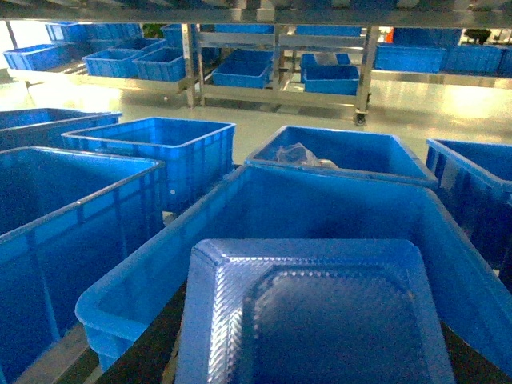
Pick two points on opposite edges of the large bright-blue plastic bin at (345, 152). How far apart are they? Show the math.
Real size: about 34.7 cm
Opposite edges: (267, 142), (423, 163)
Size in the image = sqrt((423 - 267)^2 + (163 - 142)^2) = 157 px
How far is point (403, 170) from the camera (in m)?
0.75
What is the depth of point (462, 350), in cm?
6.7
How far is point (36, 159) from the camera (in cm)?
65.4
